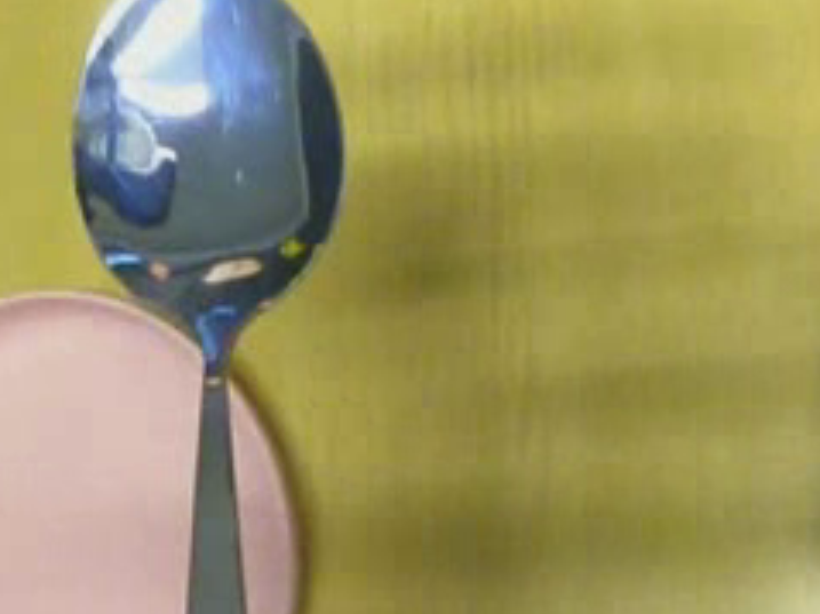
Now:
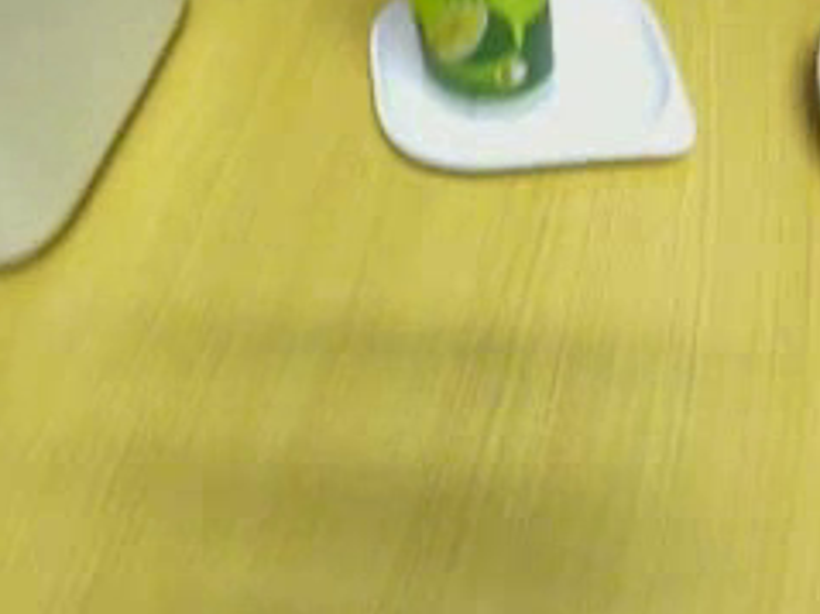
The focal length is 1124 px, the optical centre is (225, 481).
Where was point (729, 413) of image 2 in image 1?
out of view
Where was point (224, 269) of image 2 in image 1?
out of view
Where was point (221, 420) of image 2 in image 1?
out of view
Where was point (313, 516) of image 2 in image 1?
[725, 62]
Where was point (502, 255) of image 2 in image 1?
out of view
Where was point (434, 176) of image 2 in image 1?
out of view
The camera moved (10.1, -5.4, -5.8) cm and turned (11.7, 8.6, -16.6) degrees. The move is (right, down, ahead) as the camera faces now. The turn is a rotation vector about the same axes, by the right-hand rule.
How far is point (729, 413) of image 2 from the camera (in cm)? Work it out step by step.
Match in image 1: out of view, so can't triangulate
Depth by eye ≈ 36.6 cm
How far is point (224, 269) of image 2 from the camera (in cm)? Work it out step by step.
Match in image 1: out of view, so can't triangulate
Depth by eye ≈ 46.6 cm
